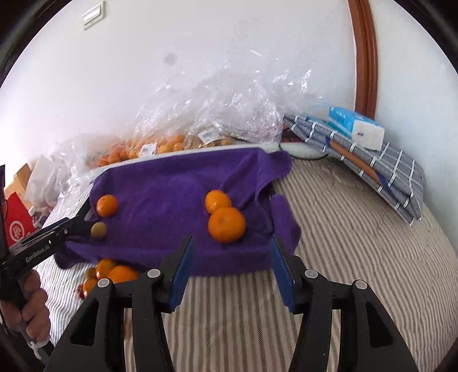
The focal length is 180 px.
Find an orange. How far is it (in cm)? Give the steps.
Position in the image: (226, 224)
Opposite edges: (208, 226), (245, 224)
Apparent size = √((245 - 208)² + (226 - 224)²) = 37 px
True size ≈ 4.0 cm
Distance = focal length × true size / apparent size = 180 × 4.0 / 37 = 19.5 cm
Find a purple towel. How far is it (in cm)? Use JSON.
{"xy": [159, 194], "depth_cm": 27.9}
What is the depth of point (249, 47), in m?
0.332
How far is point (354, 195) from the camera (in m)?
0.237
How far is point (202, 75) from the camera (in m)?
0.368
